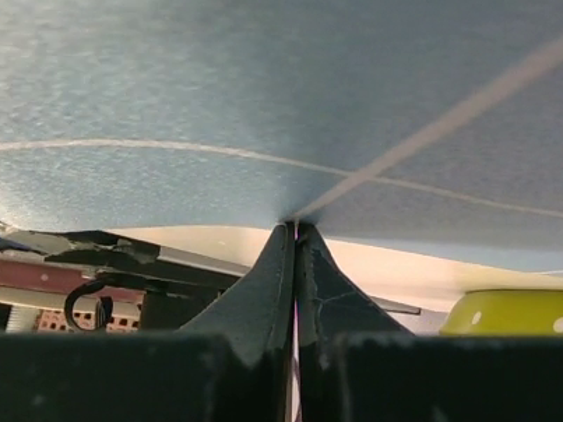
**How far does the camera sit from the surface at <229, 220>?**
160 millimeters

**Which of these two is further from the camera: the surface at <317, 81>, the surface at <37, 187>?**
the surface at <37, 187>

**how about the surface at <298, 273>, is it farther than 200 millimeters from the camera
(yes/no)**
no

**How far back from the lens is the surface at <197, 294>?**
380 millimeters

